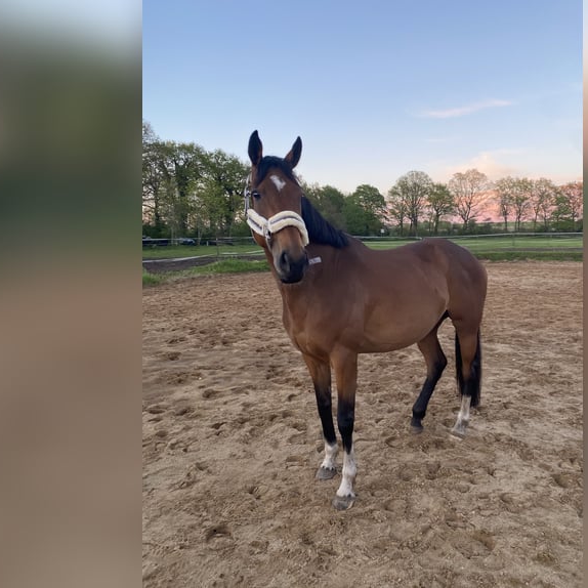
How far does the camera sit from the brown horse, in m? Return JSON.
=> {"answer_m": 2.54}
